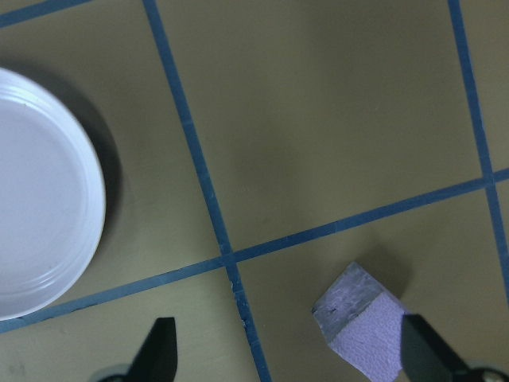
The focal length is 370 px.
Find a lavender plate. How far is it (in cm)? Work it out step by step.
Location: (39, 222)
Opposite edges: (52, 95), (52, 301)
Size in the image = 301 - 95 = 206 px
Actual size ≈ 16.0 cm
Distance from the camera = focal length × actual size / size in the image = 370 × 16.0 / 206 = 28.7 cm
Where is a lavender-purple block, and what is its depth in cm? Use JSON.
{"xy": [363, 330], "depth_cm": 26.9}
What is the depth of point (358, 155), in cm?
31.6
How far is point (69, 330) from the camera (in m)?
0.32
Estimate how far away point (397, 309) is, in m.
0.27
